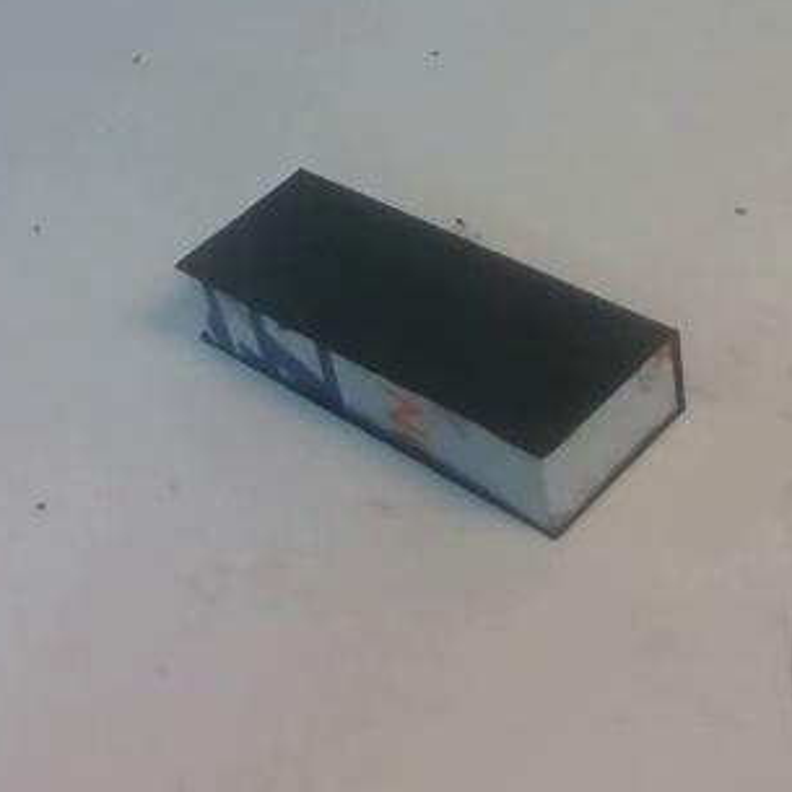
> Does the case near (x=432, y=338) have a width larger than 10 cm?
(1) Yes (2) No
(2) No
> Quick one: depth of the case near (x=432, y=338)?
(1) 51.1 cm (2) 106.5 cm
(1) 51.1 cm
